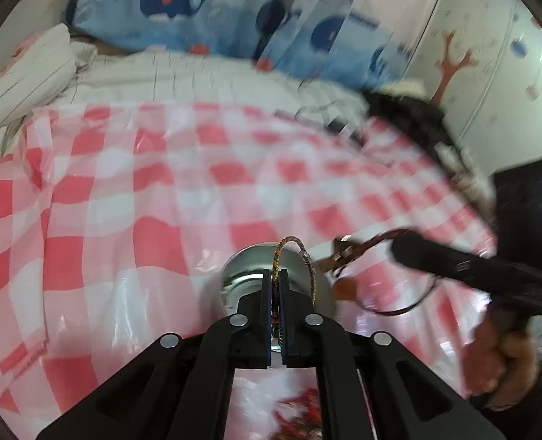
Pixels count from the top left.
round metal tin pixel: (236,274)
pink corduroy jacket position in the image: pink corduroy jacket not visible
